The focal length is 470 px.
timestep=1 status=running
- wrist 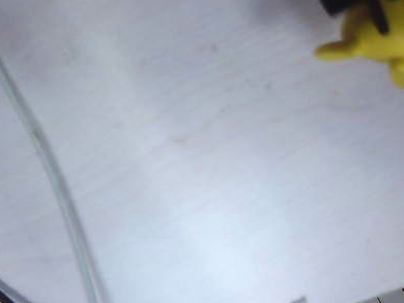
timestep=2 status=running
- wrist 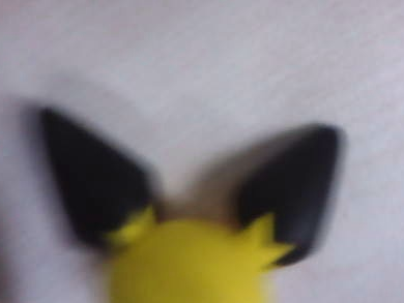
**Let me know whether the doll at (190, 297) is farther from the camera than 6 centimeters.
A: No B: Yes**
B

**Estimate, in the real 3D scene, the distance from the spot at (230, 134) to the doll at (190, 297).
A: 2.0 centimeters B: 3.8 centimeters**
B

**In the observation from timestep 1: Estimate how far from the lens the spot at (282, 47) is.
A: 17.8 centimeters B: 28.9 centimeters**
A

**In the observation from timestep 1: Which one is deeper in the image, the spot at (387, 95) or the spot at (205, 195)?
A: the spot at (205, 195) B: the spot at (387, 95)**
A

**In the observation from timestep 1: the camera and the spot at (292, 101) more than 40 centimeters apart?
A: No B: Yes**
A

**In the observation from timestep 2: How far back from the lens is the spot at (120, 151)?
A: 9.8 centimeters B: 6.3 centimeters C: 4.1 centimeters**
A

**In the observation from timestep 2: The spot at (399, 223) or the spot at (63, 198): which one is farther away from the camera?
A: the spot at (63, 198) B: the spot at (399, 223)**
B

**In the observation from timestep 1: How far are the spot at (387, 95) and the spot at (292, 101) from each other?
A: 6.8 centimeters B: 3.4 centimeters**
B

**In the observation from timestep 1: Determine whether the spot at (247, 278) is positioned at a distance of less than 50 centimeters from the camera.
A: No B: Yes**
B

